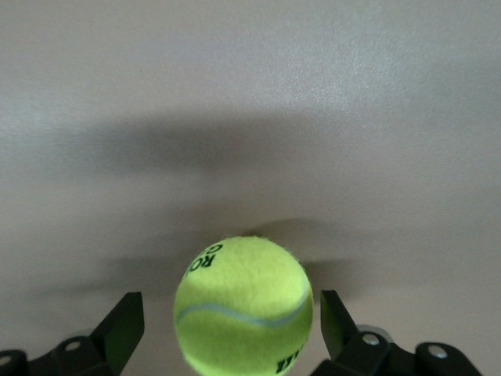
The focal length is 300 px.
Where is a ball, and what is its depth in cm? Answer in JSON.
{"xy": [244, 299], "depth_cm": 12.6}
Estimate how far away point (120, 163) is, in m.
0.165
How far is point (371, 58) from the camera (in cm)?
14.6
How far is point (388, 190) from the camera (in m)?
0.162
